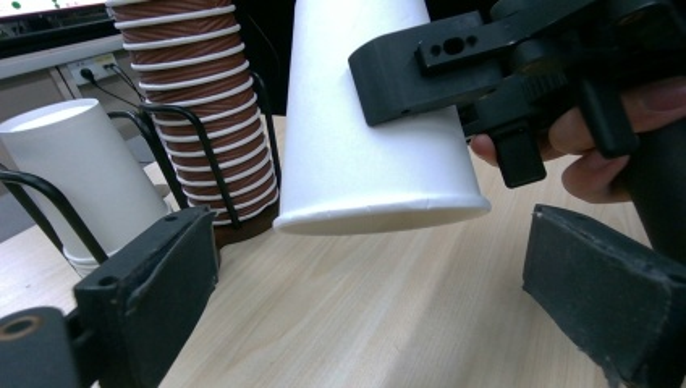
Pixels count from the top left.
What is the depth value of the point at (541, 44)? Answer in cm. Somewhere near 8.1 centimeters.
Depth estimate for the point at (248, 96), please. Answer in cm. Its depth is about 29.0 centimeters.
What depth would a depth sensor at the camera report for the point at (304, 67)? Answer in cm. Depth: 10.2 centimeters.
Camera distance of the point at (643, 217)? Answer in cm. 12.8 centimeters.
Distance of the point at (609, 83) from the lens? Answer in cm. Close to 8.9 centimeters.
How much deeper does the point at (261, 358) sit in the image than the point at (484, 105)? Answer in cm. The gap is 5.5 centimeters.
